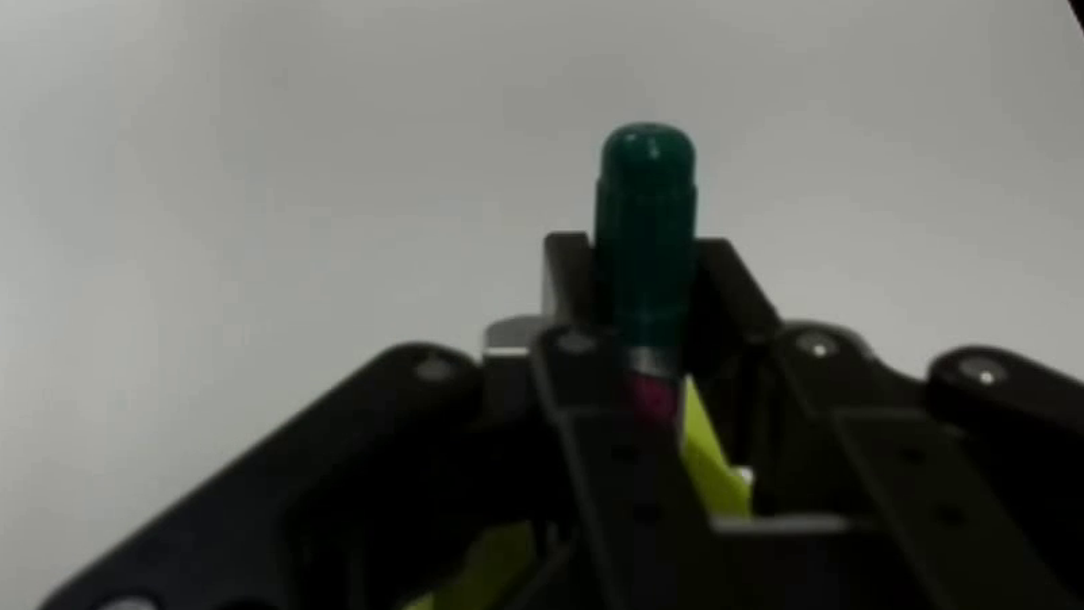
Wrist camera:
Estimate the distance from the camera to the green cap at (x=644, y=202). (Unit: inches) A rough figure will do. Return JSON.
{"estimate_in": 6}
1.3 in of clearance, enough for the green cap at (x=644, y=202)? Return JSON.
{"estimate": true}
